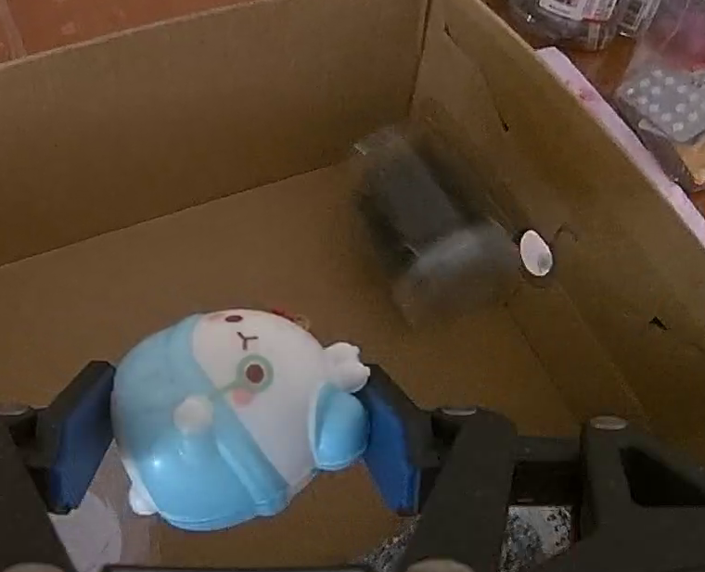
What's the distance to the open cardboard box at pixel (96, 91) from the camera position, in centimeters? 22.8 centimeters
From the viewpoint of this shot, is the point at (386, 94) under 13 centimeters away? no
Estimate the distance that separates the point at (292, 387) and the blurred jar at pixel (429, 231). (Unit: centimeters) 14.3 centimeters
Distance between the point at (382, 427) and the open cardboard box at pixel (96, 91) please
(Unit: centimeters) 17.0 centimeters
For this image, is the point at (442, 383) less than 60 centimeters away from the camera? yes
How far does the camera sit from the blurred jar at pixel (429, 231), in centimeters? 26.0 centimeters
Give me the range from the camera to the point at (533, 330). (Unit: centimeters) 29.7 centimeters
